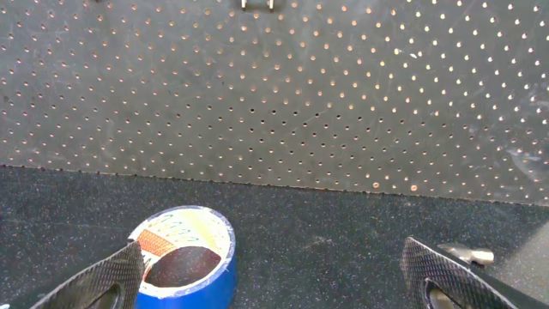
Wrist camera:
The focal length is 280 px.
distance left right from fingers to the blue tape roll at 207,295 in metres? Answer in JSON. Count right as positive. -> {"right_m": -0.048}
distance left right from fingers to the pegboard at 355,95 in metres? Answer in JSON. Use signs: + is right. -> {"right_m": 0.090}
How far does the hand have to reach forward to get level with the blue tape roll at 207,295 in metres? Answer in JSON. -> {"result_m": 0.054}
Measured only along the gripper's pointing direction, how far away from the fingertips is the pegboard at 355,95 in metres? Answer in JSON. -> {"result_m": 0.246}
